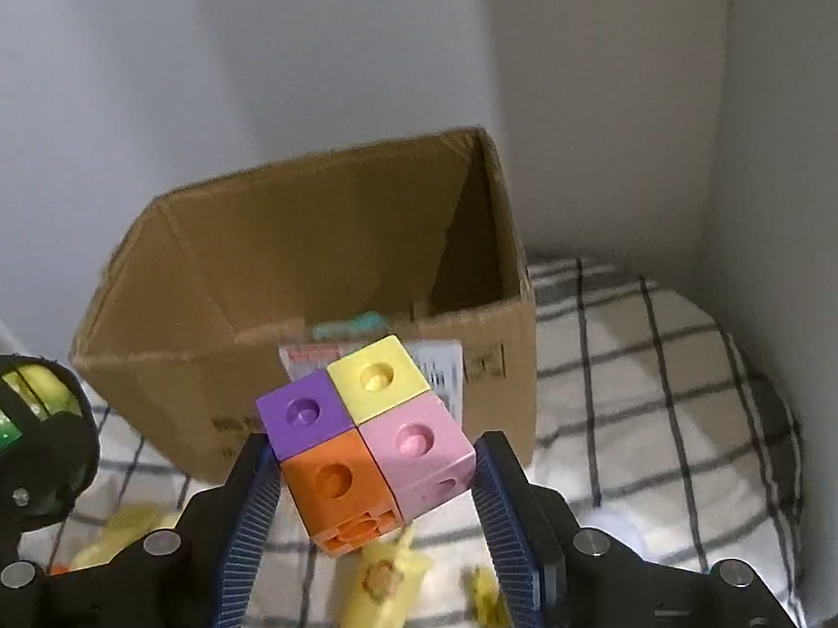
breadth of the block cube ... 4cm
